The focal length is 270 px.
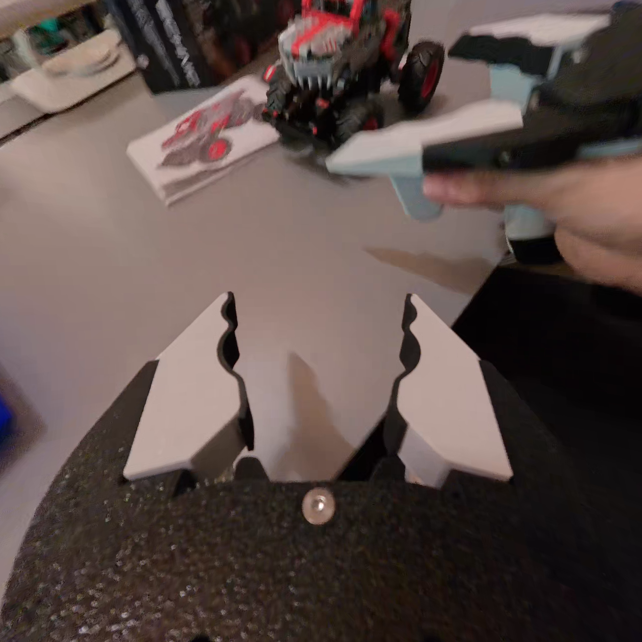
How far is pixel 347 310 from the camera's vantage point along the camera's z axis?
0.704 ft

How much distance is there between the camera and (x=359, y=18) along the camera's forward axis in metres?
0.206

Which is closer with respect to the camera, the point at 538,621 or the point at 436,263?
the point at 538,621

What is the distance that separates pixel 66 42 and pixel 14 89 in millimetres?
2731

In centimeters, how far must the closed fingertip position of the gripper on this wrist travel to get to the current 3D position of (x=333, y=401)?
7.8

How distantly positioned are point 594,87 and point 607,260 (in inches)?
3.16

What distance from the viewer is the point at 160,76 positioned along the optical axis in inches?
14.16

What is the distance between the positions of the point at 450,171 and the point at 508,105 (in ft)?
0.106

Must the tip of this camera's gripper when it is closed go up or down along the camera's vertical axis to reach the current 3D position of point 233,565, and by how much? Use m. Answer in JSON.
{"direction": "down", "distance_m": 0.053}

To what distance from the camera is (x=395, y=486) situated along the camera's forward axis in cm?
5.3

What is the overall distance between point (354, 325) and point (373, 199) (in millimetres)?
135

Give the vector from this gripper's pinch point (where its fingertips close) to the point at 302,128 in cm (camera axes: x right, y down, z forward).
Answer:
(-1.7, -16.3, 9.5)

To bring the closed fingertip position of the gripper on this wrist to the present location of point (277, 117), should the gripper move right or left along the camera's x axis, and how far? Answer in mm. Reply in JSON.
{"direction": "left", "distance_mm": 42}

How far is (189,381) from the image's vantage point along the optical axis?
81mm

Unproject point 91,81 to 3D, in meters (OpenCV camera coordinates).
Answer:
(-0.343, -0.358, 0.403)

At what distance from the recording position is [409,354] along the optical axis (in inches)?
3.98

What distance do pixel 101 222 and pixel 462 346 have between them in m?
0.353

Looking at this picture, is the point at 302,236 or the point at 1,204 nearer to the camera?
the point at 302,236

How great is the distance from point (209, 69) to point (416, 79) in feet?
0.891

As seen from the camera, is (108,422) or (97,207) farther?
(97,207)

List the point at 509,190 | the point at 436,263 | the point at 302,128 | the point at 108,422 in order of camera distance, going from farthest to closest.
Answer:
the point at 302,128 → the point at 436,263 → the point at 509,190 → the point at 108,422

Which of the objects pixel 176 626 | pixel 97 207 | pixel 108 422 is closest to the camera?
pixel 176 626

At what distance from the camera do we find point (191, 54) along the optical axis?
0.340m

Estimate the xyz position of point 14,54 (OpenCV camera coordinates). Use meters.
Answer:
(-1.563, -1.362, 1.376)

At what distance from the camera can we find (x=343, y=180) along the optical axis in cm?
27.6

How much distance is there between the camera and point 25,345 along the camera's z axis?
0.226m

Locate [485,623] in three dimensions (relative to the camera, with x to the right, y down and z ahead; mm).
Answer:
(23, 43, 38)
